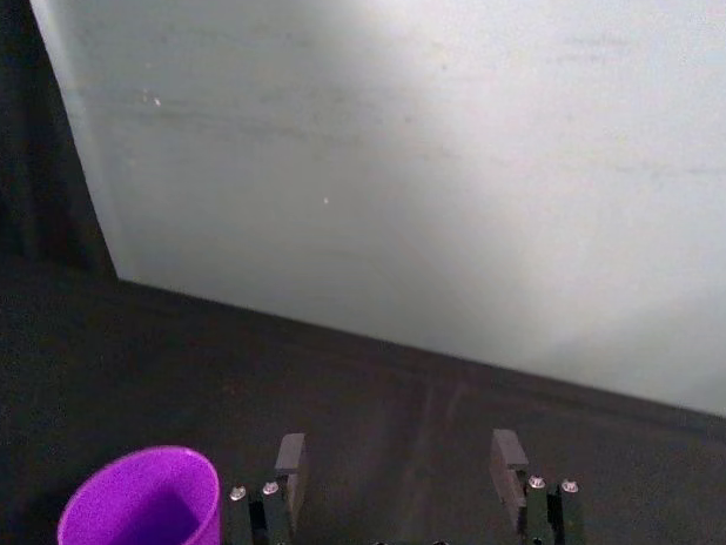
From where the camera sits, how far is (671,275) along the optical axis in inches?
24.39

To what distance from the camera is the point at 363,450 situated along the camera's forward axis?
0.339 meters

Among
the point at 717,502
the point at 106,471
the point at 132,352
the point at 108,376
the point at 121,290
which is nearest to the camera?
the point at 106,471

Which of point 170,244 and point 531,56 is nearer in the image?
point 531,56

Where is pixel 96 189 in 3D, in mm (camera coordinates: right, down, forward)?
(-543, -169, 943)

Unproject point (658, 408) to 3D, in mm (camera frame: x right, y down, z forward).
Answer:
(240, 111, 370)

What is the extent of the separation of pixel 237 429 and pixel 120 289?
0.290 m

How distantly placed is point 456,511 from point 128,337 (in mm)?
348

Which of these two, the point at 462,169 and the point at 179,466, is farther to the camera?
the point at 462,169

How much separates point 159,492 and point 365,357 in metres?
0.235

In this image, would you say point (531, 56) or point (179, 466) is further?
point (531, 56)

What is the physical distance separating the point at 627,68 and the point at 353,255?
46.1 cm

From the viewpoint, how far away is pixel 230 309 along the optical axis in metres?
0.510

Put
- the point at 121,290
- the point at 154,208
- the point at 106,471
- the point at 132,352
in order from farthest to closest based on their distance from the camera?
the point at 154,208 > the point at 121,290 > the point at 132,352 > the point at 106,471

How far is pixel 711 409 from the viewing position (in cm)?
68.0

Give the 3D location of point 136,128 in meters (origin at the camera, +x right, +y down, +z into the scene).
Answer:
(-0.412, -0.263, 0.844)

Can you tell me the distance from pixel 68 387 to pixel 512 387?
15.08 inches

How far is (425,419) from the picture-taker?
1.195 ft

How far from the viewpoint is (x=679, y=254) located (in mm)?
605

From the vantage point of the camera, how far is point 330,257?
2.632 feet

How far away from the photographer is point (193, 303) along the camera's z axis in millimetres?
521

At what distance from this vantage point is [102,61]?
0.815 metres

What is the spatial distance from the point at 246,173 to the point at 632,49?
584 millimetres
